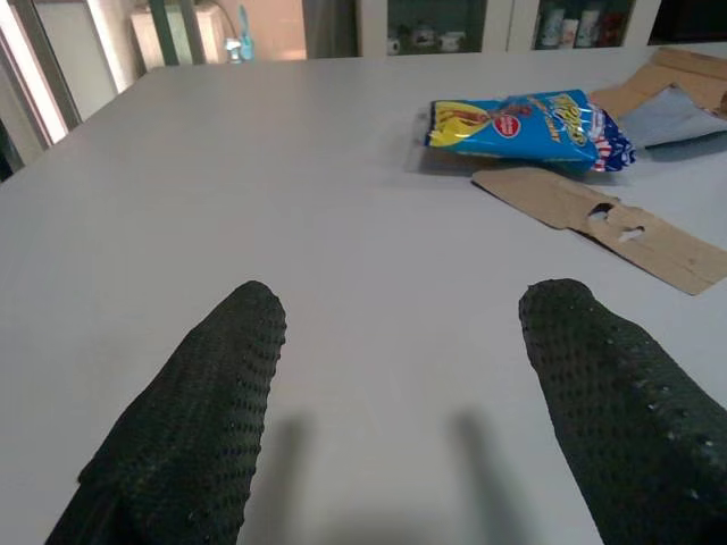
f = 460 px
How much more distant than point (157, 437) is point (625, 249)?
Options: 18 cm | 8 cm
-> 18 cm
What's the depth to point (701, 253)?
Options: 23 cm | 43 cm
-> 23 cm
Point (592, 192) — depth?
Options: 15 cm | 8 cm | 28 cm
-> 28 cm
